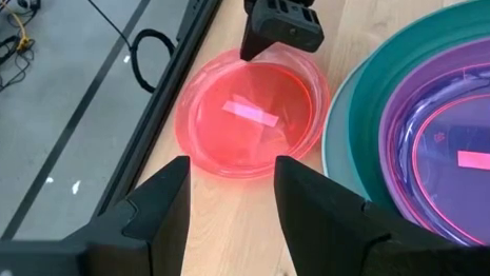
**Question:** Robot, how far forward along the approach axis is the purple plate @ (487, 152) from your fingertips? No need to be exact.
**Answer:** Around 120 millimetres

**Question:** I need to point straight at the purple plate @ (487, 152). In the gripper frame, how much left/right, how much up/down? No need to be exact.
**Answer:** Right 189 millimetres and down 49 millimetres

